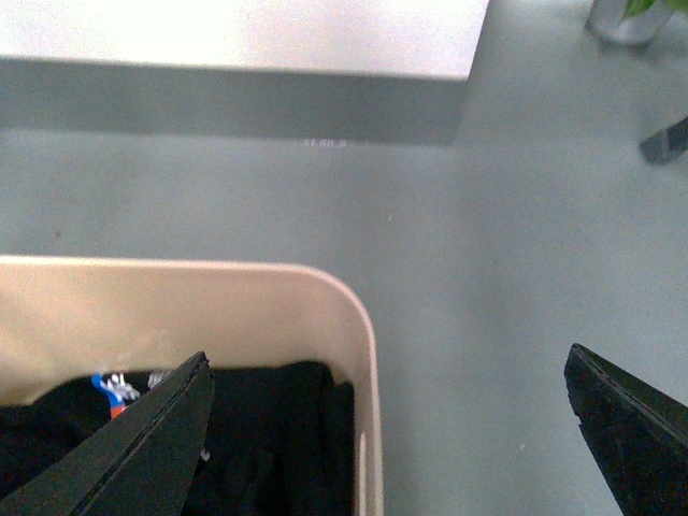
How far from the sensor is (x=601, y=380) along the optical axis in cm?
8.6

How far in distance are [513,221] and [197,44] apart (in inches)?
19.16

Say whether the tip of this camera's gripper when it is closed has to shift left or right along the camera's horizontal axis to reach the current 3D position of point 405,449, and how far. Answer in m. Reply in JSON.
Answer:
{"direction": "right", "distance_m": 0.053}

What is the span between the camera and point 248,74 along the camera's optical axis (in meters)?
0.585

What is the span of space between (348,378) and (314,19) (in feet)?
1.439

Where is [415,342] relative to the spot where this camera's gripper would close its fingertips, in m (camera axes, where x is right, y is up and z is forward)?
(0.073, -0.068, 0.391)

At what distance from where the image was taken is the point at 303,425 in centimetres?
29.5

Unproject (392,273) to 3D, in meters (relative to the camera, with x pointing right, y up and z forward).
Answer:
(0.061, -0.013, 0.542)

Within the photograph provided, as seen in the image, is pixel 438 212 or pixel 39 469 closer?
pixel 39 469

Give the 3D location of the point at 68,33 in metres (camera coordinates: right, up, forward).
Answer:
(-0.355, 0.295, 0.545)

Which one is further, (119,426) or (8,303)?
(8,303)

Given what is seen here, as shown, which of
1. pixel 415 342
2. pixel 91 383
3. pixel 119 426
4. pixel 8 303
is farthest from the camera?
pixel 415 342

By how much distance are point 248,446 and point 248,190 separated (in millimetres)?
367

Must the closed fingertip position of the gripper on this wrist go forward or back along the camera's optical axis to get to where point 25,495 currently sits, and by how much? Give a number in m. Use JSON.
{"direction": "back", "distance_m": 0.040}

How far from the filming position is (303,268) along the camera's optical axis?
25.2cm

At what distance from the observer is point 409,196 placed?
613mm

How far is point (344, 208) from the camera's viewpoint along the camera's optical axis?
1.955 feet

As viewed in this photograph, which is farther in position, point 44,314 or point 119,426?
point 44,314

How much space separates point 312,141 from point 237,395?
0.443 m

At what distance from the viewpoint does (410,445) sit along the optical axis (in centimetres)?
42.5

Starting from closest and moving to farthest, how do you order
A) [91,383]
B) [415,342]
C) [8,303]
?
[8,303] → [91,383] → [415,342]

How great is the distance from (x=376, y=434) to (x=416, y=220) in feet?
1.349

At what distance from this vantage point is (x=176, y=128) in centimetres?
66.1

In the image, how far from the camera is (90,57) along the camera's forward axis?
1.871 feet

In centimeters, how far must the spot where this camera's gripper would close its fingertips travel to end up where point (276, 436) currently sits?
25.8

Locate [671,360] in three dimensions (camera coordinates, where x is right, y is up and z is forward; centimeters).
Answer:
(37.6, -11.2, 48.8)

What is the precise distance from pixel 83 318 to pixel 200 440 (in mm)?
268
